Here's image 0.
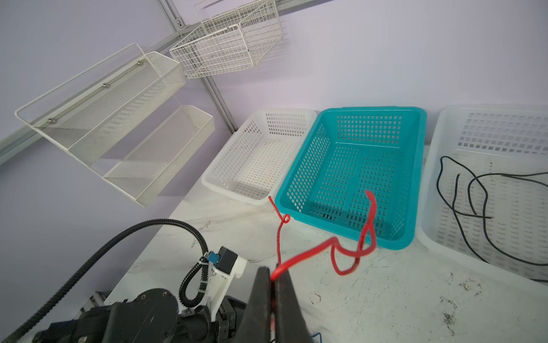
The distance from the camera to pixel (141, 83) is 57.8 cm.
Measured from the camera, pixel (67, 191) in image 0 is 49.4 cm away.
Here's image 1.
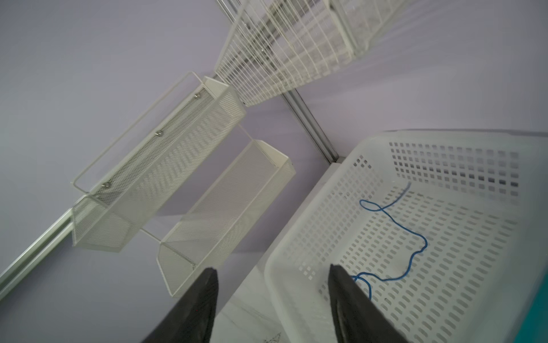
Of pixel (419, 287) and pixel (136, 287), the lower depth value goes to pixel (419, 287).
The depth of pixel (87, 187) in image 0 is 52.5 cm.
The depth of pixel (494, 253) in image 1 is 24.5 cm.
